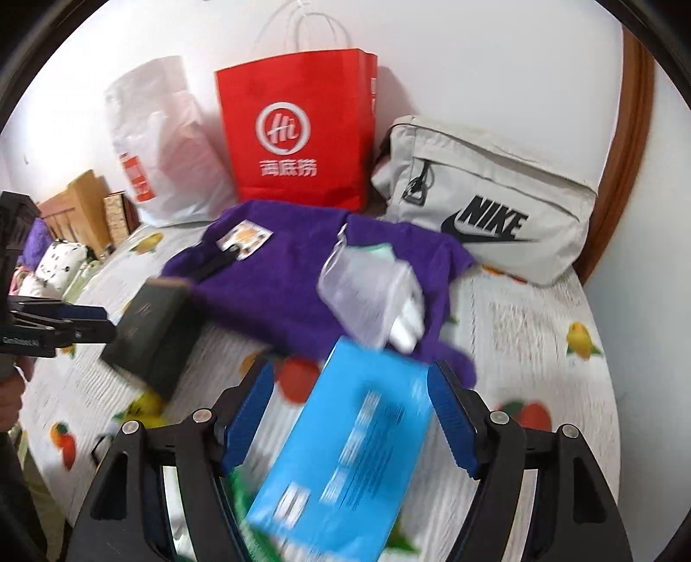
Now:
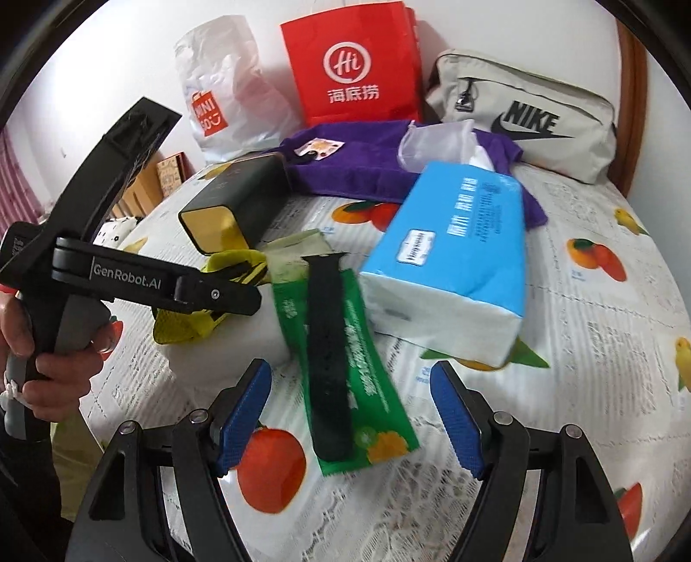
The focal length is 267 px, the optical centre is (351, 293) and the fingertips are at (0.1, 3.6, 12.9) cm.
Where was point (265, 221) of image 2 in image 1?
[179, 362]
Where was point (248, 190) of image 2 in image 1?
[156, 344]
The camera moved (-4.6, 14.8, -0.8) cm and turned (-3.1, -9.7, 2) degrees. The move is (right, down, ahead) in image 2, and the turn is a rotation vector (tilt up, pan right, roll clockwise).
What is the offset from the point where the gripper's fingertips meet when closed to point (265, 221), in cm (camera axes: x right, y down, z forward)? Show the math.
Match in image 1: (179, 362)
Lens distortion: too large to triangulate
Estimated depth ~ 26.8 cm
Right of the camera ~ -9.2 cm
Down from the camera ~ -7.7 cm
Offset = (right, down, depth) - fingertips = (-9.2, -7.7, 26.8) - (0.1, 3.6, 12.9) = (-9.3, -11.3, 13.9) cm
Would the fingertips close on that exact spot? no
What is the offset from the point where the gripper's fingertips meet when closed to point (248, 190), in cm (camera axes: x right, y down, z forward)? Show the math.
Match in image 1: (156, 344)
Lens distortion: too large to triangulate
Estimated depth ~ 23.1 cm
Right of the camera ~ -10.0 cm
Down from the camera ~ -10.0 cm
Offset = (right, down, depth) - fingertips = (-10.0, -10.0, 23.1) - (0.1, 3.6, 12.9) = (-10.1, -13.6, 10.2) cm
Would the fingertips close on that exact spot? no
